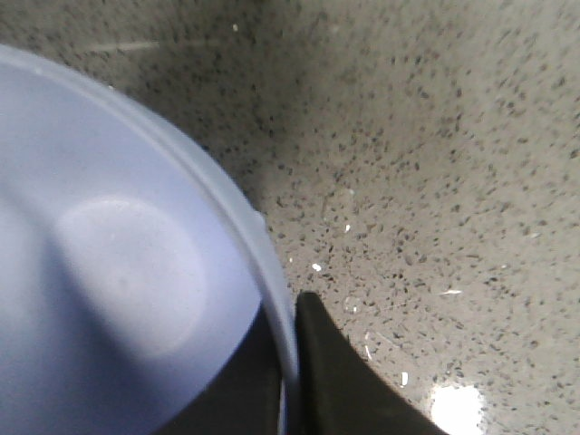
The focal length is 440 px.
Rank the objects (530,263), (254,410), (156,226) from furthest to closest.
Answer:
(530,263)
(156,226)
(254,410)

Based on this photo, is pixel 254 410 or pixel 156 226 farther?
pixel 156 226

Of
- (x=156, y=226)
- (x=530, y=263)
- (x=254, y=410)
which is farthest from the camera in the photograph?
(x=530, y=263)

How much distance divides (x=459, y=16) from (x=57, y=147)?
15.5 centimetres

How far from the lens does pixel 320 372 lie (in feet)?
0.256

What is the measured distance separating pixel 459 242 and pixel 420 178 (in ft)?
0.099

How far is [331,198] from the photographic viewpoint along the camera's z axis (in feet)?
0.608

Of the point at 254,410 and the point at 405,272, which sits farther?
the point at 405,272

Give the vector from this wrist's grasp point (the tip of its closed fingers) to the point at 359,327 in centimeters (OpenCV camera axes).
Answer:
(2.7, 1.8, 6.9)

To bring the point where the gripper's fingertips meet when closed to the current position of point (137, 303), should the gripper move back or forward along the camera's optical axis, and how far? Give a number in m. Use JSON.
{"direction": "forward", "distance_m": 0.034}

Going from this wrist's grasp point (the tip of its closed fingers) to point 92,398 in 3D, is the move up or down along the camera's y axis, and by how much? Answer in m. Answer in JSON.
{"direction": "down", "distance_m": 0.031}

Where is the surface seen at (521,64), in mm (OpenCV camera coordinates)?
(90, -56, 176)

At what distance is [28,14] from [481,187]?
207 mm

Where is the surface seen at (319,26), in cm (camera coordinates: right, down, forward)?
(1.1, -7.5, 18.4)

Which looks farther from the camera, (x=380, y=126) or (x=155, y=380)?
(x=380, y=126)

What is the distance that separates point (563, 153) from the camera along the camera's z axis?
175 millimetres

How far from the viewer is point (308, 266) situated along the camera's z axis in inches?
7.37

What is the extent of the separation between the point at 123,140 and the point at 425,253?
0.123 meters

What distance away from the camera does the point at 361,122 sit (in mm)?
183

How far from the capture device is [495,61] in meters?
0.177

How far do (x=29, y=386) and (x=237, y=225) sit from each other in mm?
106

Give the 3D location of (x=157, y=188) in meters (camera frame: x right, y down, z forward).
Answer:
(-0.041, -0.006, 0.135)

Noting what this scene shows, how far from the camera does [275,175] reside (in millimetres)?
188

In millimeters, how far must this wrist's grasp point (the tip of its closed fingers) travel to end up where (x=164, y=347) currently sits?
57

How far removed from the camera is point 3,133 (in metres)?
0.121

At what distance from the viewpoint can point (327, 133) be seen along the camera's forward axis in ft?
0.606
